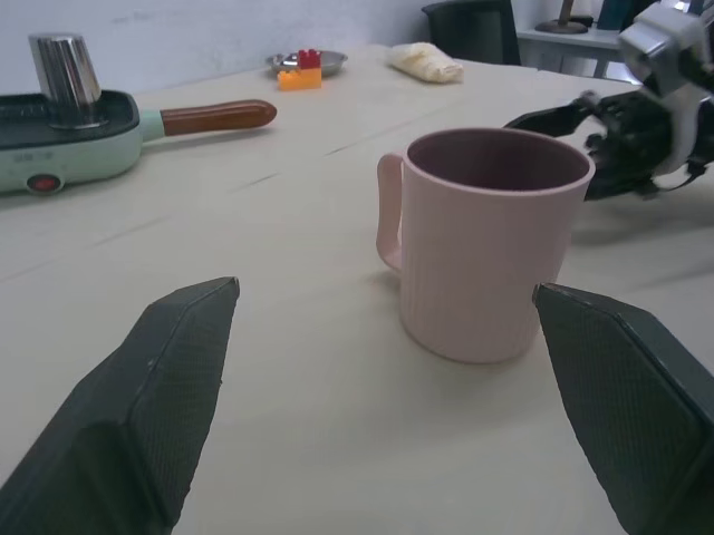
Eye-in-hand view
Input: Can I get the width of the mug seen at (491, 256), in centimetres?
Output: 10 cm
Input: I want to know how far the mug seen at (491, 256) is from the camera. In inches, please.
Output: 7 in
